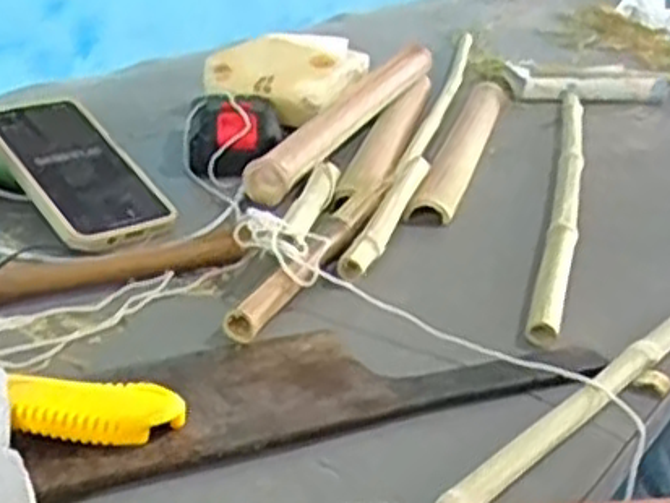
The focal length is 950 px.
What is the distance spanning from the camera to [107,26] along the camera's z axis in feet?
5.106

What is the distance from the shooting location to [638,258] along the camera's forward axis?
2.261ft

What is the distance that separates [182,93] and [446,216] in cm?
36.1

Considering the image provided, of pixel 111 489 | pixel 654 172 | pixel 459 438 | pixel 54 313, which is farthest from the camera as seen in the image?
pixel 654 172

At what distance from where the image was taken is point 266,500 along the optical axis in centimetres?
42.2

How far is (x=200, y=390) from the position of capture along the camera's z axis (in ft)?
1.595

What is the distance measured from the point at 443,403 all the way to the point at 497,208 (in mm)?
278

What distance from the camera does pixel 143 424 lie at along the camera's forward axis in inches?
17.13

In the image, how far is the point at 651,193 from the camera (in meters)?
0.795

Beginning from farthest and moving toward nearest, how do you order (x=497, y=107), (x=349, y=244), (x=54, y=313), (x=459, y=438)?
(x=497, y=107), (x=349, y=244), (x=54, y=313), (x=459, y=438)

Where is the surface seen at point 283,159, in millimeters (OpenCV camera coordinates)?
(-40, -70, 720)

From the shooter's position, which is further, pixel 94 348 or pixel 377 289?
pixel 377 289

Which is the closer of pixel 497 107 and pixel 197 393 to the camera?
pixel 197 393

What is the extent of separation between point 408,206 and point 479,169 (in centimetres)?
12.0

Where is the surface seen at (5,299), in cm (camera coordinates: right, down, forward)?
(-19.3, 2.8, 55.0)

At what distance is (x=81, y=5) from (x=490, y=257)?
1.083m

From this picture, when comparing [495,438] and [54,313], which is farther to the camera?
[54,313]

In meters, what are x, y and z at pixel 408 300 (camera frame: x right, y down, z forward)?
(0.044, 0.030, 0.573)

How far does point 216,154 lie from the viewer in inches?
29.66

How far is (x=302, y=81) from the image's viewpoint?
86.4cm

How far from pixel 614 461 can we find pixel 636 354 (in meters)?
0.075

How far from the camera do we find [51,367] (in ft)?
1.662

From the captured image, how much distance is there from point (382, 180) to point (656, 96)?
43.9 centimetres
